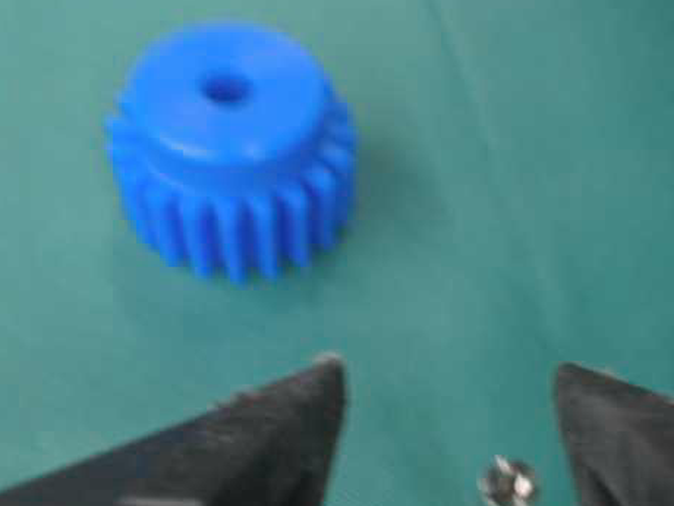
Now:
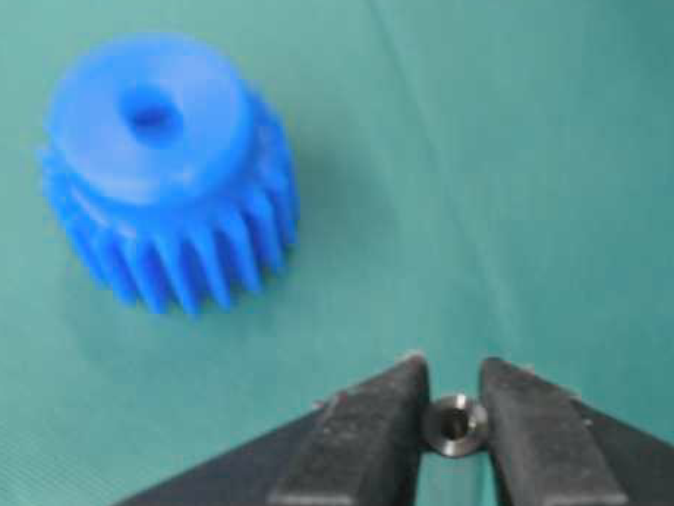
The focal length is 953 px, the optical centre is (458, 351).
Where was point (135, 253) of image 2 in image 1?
[193, 213]
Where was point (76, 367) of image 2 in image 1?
[114, 323]
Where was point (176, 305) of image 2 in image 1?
[223, 271]
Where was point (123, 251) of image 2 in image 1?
[181, 211]
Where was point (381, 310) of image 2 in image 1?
[427, 293]
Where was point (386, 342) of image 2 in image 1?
[429, 325]
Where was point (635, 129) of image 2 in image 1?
out of view
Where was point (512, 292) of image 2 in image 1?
[559, 287]
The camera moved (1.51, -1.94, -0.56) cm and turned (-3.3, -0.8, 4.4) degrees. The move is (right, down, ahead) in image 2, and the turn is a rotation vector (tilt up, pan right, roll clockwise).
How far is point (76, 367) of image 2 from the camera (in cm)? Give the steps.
Same point in image 1: (114, 323)
Lens distortion: small
Corrected for the turn = (114, 323) rotated by (3.3, 0.8, -4.4) degrees = (125, 294)
Parallax in y = 294 - 367 = -73 px
Pixels from centre = 294 - 351 = -57 px
Depth = (focal length * move down - pixels from centre * move ahead) / parallax = (953 * (-1.94) - (-57) * (-0.56)) / (-73) = (-1848.82 - 31.92) / (-73) = -1880.74 / (-73) = 25.8 cm
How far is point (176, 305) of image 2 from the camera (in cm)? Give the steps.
Same point in image 1: (223, 271)
Lens distortion: small
Corrected for the turn = (223, 271) rotated by (3.3, 0.8, -4.4) degrees = (228, 234)
Parallax in y = 234 - 305 = -71 px
Pixels from centre = 234 - 351 = -117 px
Depth = (focal length * move down - pixels from centre * move ahead) / parallax = (953 * (-1.94) - (-117) * (-0.56)) / (-71) = (-1848.82 - 65.52) / (-71) = -1914.34 / (-71) = 27.0 cm
